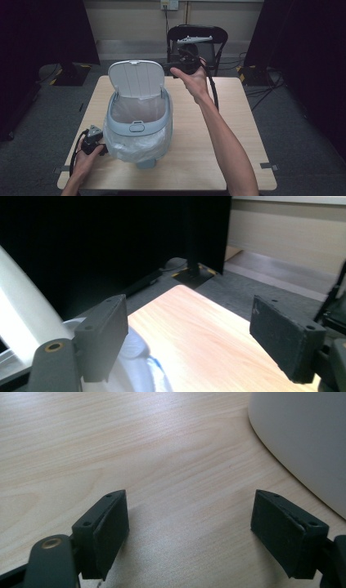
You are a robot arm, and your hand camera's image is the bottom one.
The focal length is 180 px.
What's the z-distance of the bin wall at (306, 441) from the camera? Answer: Maybe 124 mm.
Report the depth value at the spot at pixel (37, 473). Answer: Depth: 147 mm.
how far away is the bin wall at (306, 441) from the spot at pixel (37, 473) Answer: The distance is about 211 mm.
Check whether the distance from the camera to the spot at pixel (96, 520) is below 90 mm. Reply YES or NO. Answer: YES.
